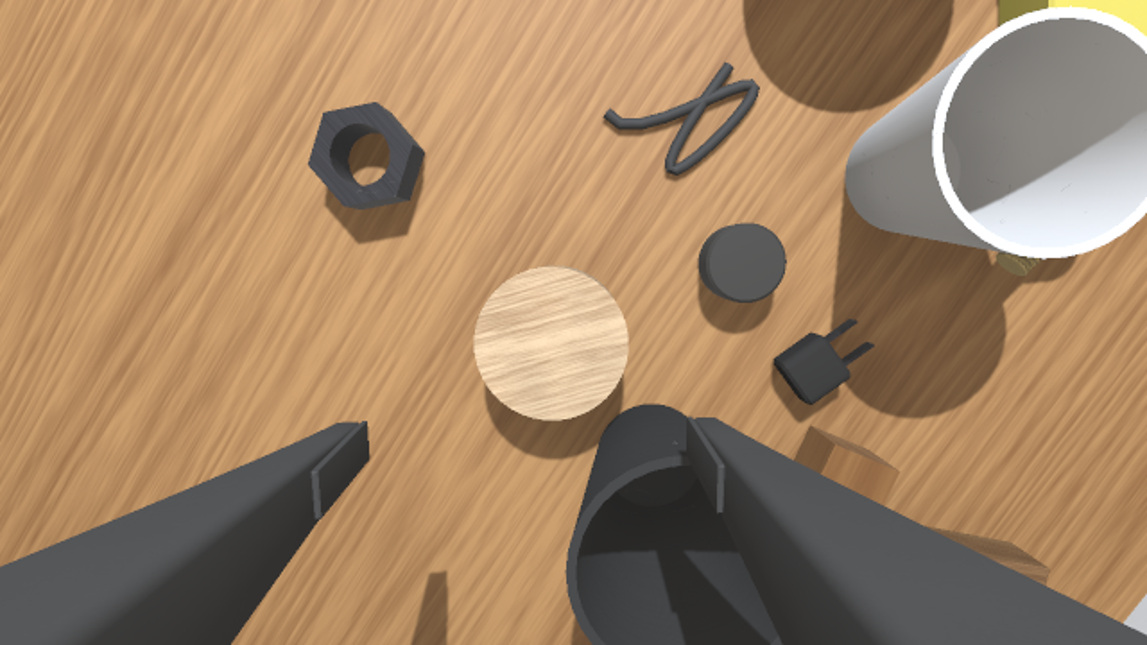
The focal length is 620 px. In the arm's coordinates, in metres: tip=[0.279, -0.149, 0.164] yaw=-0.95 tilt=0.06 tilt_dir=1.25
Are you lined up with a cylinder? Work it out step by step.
Cylinder: pixel (551, 343)
Going straight down, the gripper lands at: (547, 376)
Gap right in the image ≈ 0.001 m
Gap up in the image ≈ 0.014 m
Image right, in the arm's axes = (cos(yaw), sin(yaw)) = (cos(-0.95), sin(-0.95)) = (0.582, -0.813)
Image up, in the arm's axes = (-sin(yaw), cos(yaw)) = (0.813, 0.582)
Move = gap right · image right + gap up · image up = 0.001 · (0.582, -0.813) + 0.014 · (0.813, 0.582) = (0.012, 0.007) m
New position = tip + move = (0.279, -0.149) + (0.012, 0.007) = (0.291, -0.142) m
Length of the move = √(0.012² + 0.007²) = 0.014 m
Lined up (within 0.02 m)? 0.014 < 0.02, so yes
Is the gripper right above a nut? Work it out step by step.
Nut: pixel (339, 149)
Going straight down, the gripper lands at: (547, 376)
Gap right in the image ≈ -0.089 m
Gap up in the image ≈ 0.094 m
Image right, in the arm's axes = (cos(yaw), sin(yaw)) = (cos(-0.95), sin(-0.95)) = (0.582, -0.813)
Image up, in the arm's axes = (-sin(yaw), cos(yaw)) = (0.813, 0.582)
Move = gap right · image right + gap up · image up = -0.089 · (0.582, -0.813) + 0.094 · (0.813, 0.582) = (0.025, 0.127) m
New position = tip + move = (0.279, -0.149) + (0.025, 0.127) = (0.304, -0.022) m
Length of the move = √(0.025² + 0.127²) = 0.129 m
Lined up (within 0.02 m)? 0.129 ≥ 0.02, so no
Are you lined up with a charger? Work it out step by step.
Charger: pixel (818, 364)
Going straight down, the gripper lands at: (547, 376)
Gap right in the image ≈ 0.114 m
Gap up in the image ≈ 0.001 m
Image right, in the arm's axes = (cos(yaw), sin(yaw)) = (cos(-0.95), sin(-0.95)) = (0.582, -0.813)
Image up, in the arm's axes = (-sin(yaw), cos(yaw)) = (0.813, 0.582)
Move = gap right · image right + gap up · image up = 0.114 · (0.582, -0.813) + 0.001 · (0.813, 0.582) = (0.067, -0.092) m
New position = tip + move = (0.279, -0.149) + (0.067, -0.092) = (0.346, -0.241) m
Length of the move = √(0.067² + (-0.092)²) = 0.114 m
Lined up (within 0.02 m)? 0.114 ≥ 0.02, so no
